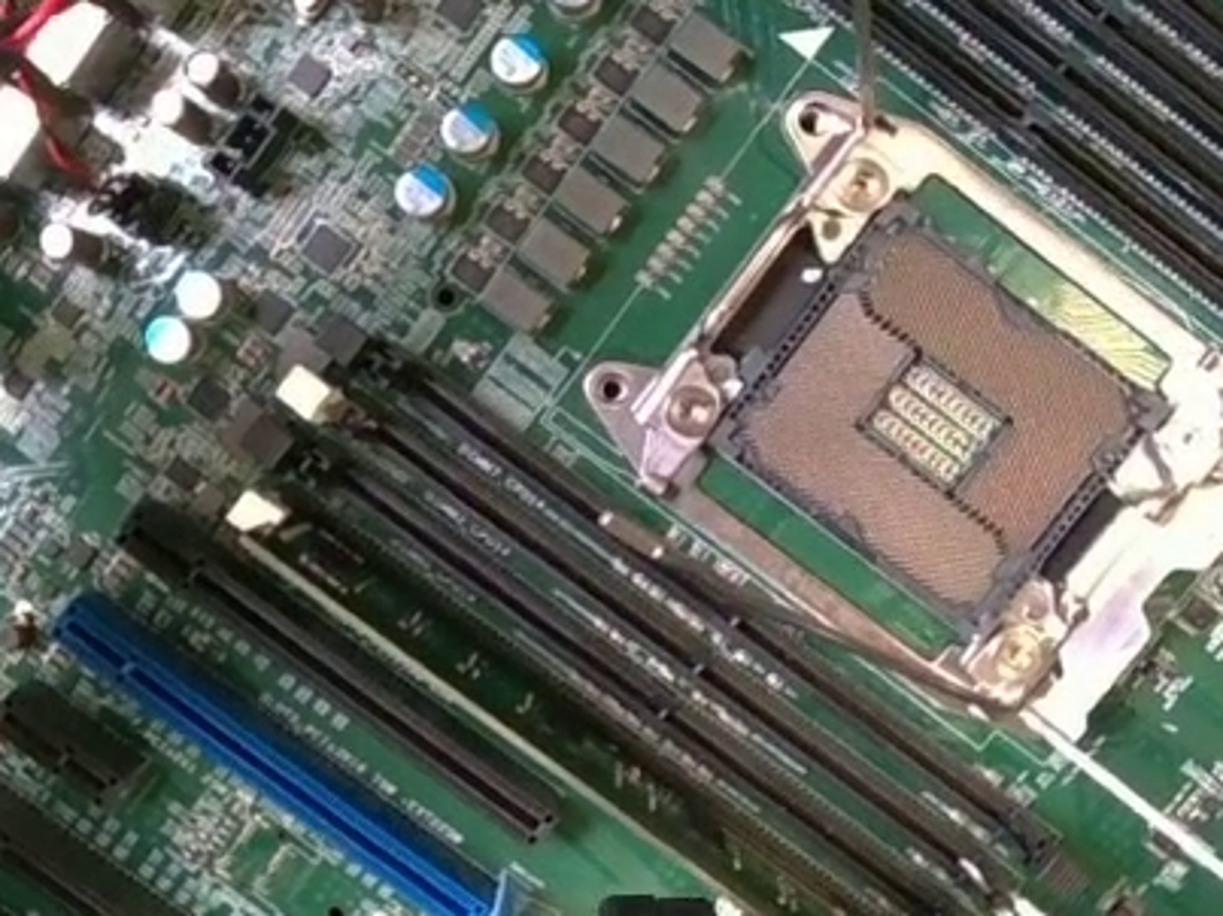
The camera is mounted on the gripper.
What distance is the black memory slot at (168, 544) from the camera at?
20.3 cm
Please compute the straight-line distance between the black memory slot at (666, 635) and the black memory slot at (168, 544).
8.6 cm
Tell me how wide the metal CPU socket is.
5.8 cm
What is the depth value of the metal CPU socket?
20.5 cm
